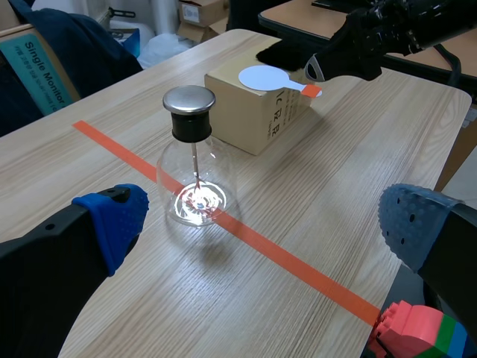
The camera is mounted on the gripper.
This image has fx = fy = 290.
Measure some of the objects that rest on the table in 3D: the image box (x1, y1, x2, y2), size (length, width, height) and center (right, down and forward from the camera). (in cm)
clear glass jar: [157, 86, 236, 227], [8.1, 5.6, 15.3], [-4.8, -1.1, 31.9] cm

